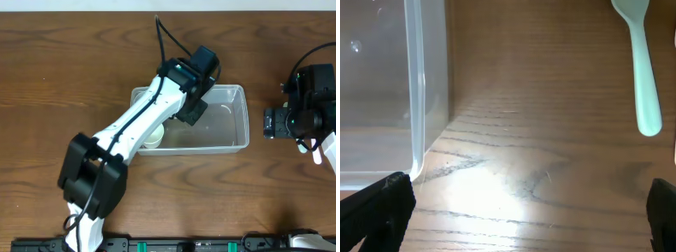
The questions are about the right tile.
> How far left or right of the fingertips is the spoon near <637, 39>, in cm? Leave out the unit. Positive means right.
+9.8
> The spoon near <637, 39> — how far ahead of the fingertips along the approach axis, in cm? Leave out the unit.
17.4
